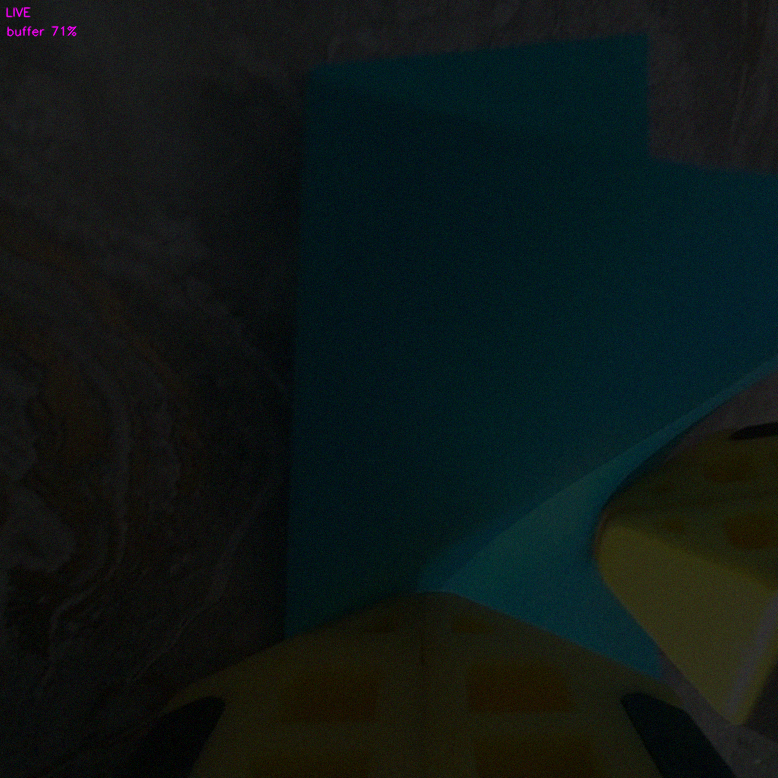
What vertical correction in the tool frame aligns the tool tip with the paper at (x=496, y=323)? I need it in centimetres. up: 4.2
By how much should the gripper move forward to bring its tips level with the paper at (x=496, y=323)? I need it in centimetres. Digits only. 1.4
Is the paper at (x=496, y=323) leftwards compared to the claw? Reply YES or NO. NO
